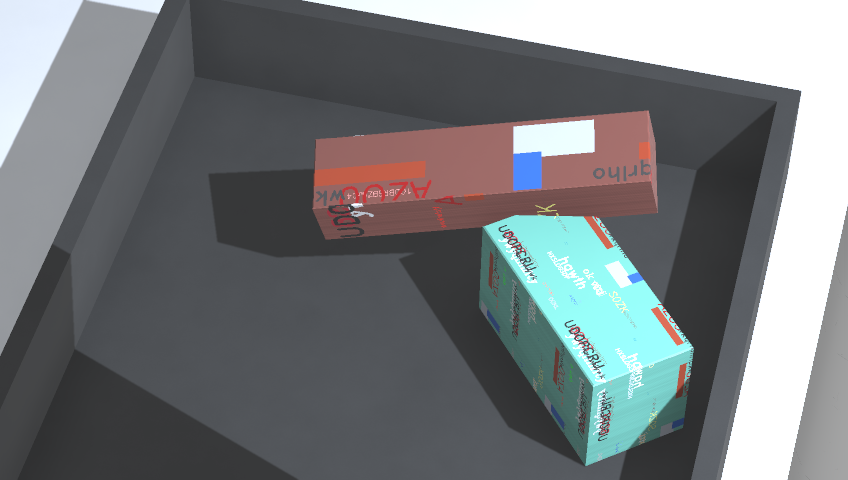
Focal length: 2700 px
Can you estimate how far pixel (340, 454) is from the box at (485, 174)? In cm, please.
~18 centimeters

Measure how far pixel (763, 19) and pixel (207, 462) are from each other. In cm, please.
~52 centimeters

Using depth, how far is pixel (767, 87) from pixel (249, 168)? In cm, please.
~33 centimeters

